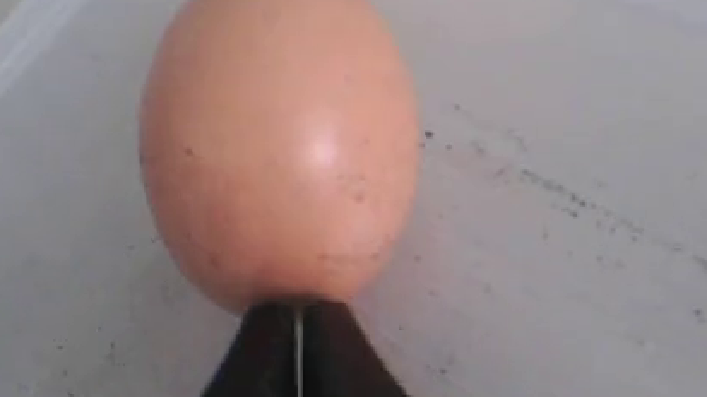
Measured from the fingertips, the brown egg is 0.036 m away.
